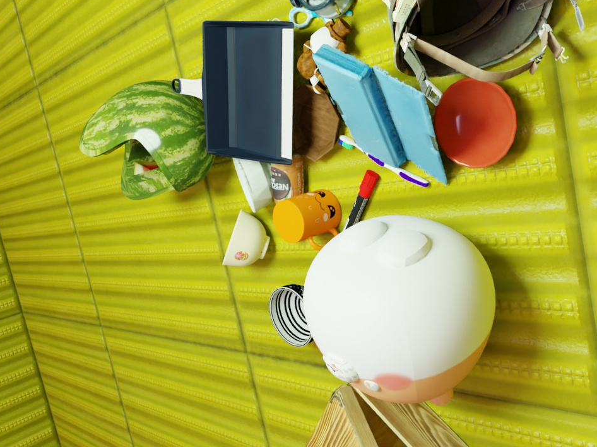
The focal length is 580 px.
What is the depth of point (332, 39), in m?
0.892
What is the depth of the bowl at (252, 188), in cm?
110.9
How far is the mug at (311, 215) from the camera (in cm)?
102.0
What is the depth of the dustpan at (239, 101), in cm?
103.1
